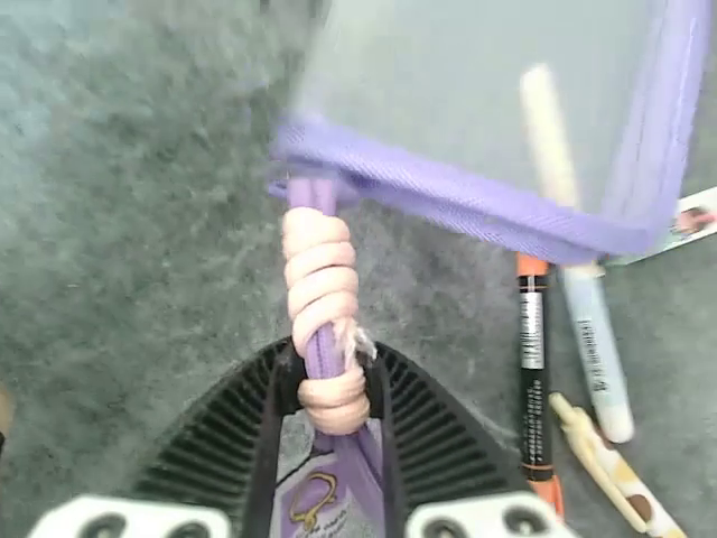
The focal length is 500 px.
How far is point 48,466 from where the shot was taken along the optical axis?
186 mm

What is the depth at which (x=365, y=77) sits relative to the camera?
0.203 metres

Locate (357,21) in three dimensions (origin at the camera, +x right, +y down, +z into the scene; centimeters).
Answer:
(-0.5, -10.0, 20.5)

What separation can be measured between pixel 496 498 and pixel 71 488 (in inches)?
6.83

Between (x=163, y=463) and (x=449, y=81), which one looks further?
(x=449, y=81)

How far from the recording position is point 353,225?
199 mm

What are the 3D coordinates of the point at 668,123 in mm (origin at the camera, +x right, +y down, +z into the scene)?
(121, -59, 205)

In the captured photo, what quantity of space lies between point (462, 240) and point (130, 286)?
130mm

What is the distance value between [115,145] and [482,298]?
0.155 metres

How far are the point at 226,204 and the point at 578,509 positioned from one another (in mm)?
180

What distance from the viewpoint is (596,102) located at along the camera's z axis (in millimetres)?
209

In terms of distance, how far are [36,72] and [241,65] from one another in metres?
0.080

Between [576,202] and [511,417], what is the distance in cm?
8.9

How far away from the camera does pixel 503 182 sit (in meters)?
0.203

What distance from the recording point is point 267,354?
12.3 cm

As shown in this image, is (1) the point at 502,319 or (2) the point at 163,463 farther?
(1) the point at 502,319

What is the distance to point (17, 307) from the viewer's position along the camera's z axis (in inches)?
7.50

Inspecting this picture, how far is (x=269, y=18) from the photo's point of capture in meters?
0.203

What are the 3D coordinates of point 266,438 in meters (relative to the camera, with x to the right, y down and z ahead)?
(-0.020, 0.032, 0.096)

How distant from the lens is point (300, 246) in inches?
5.12

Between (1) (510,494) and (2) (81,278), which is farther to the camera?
(2) (81,278)
